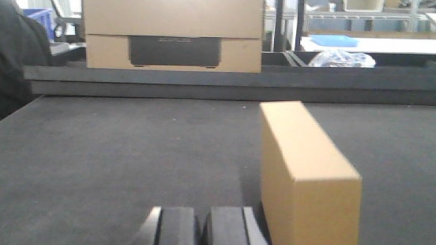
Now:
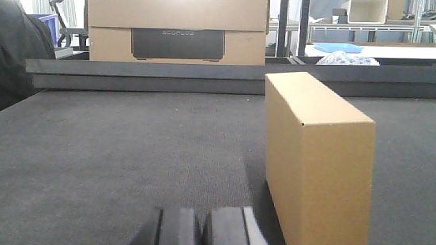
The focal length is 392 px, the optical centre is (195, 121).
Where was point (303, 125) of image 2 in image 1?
[294, 181]
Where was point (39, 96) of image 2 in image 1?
[38, 103]
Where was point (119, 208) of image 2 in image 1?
[121, 235]
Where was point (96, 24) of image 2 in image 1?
[94, 31]
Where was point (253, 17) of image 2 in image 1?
[248, 25]
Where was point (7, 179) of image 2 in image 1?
[12, 202]
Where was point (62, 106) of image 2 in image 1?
[62, 115]
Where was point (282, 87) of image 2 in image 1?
[275, 123]
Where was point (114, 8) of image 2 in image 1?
[112, 15]
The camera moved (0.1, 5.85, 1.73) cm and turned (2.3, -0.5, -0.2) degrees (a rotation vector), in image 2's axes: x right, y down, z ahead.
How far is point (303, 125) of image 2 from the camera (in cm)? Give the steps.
Match in image 1: (294, 181)
Lens distortion: small
Without the rotation = (294, 181) rotated by (-2.3, 0.5, 0.2) degrees = (298, 198)
Disparity in y = 198 − 125 = 73 px
Pixels from centre = 198 − 121 = 77 px
Depth = (focal length × move down − pixels from centre × move ahead) / disparity = (392 × 5.85 − 77 × 1.73) / 73 = (2293.2 − 133.21) / 73 = 2159.99 / 73 = 29.6 cm
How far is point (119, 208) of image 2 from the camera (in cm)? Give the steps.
Match in image 1: (121, 235)
Lens distortion: small
Without the rotation = (121, 235) rotated by (-2.3, 0.5, 0.2) degrees = (123, 252)
Disparity in y = 252 − 208 = 44 px
Pixels from centre = 252 − 121 = 131 px
Depth = (focal length × move down − pixels from centre × move ahead) / disparity = (392 × 5.85 − 131 × 1.73) / 44 = (2293.2 − 226.63) / 44 = 2066.57 / 44 = 47.0 cm
